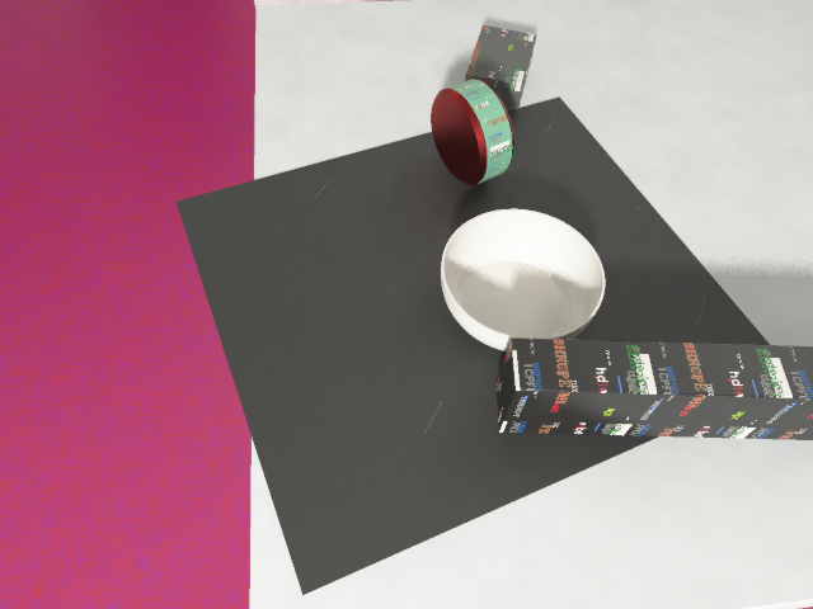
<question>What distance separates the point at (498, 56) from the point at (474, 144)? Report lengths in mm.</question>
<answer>About 167 mm</answer>
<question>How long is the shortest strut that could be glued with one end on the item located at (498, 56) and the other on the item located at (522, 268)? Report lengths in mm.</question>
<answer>About 180 mm</answer>
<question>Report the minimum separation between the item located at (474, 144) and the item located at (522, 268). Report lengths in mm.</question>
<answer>About 52 mm</answer>
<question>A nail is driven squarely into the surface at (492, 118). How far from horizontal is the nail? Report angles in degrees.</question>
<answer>About 55°</answer>
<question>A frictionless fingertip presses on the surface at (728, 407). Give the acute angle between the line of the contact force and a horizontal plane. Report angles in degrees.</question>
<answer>About 0°</answer>
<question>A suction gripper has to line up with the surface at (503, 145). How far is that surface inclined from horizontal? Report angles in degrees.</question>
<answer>About 68°</answer>
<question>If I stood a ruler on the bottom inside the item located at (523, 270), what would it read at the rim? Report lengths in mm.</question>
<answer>About 41 mm</answer>
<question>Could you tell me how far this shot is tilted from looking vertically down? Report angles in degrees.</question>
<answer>About 34°</answer>
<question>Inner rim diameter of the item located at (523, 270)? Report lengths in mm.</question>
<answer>About 116 mm</answer>
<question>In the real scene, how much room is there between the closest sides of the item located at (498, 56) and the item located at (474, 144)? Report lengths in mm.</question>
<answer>About 57 mm</answer>
